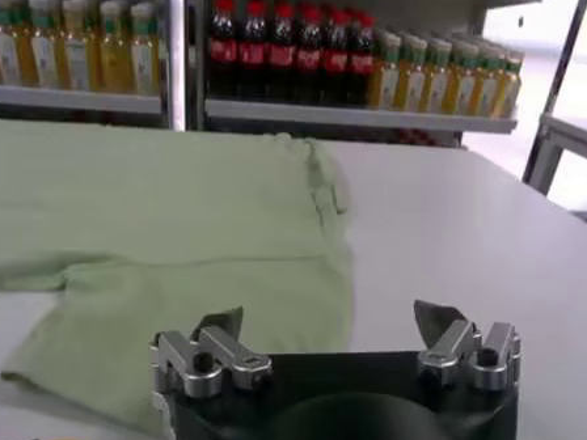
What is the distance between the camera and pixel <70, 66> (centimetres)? 104 cm.
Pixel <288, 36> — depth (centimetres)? 107 cm.
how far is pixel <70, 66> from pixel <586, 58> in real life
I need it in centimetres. 203 cm.
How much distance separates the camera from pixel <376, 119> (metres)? 1.15 m.
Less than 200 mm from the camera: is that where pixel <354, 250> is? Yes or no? No.
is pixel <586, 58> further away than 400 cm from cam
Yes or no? No.
